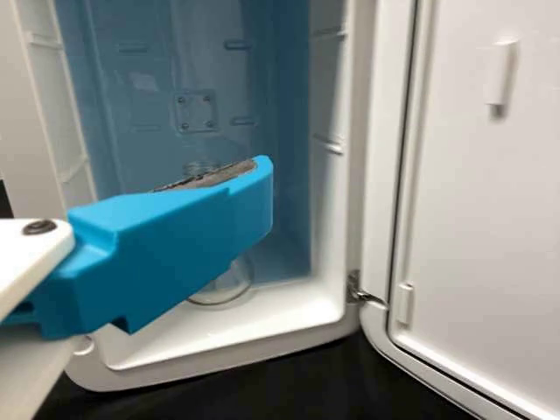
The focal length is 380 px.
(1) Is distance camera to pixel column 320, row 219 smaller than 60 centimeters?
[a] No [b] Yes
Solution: [b]
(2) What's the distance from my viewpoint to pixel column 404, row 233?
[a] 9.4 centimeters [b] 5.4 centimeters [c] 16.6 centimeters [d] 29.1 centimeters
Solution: [d]
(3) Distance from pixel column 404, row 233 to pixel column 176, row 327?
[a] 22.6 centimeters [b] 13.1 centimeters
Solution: [a]
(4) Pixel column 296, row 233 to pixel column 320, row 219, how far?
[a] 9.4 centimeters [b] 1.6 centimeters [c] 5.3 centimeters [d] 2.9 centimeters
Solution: [a]
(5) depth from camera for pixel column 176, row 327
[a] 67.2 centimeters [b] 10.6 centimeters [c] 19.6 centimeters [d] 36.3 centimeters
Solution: [d]
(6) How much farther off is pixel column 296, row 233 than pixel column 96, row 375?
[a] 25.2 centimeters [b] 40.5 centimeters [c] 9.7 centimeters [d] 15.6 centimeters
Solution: [d]
